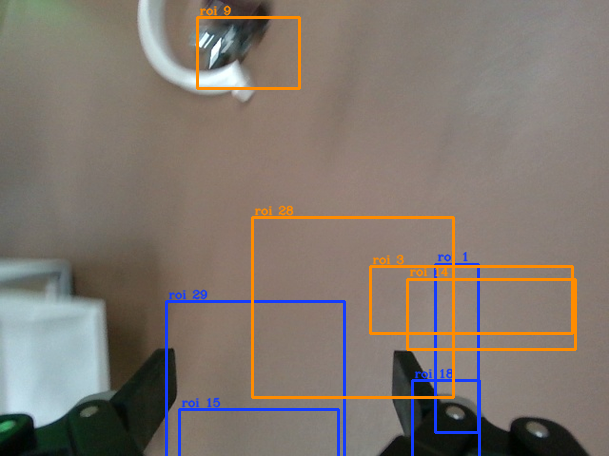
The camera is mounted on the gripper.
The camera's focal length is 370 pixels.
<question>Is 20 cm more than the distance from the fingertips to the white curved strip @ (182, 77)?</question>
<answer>No.</answer>
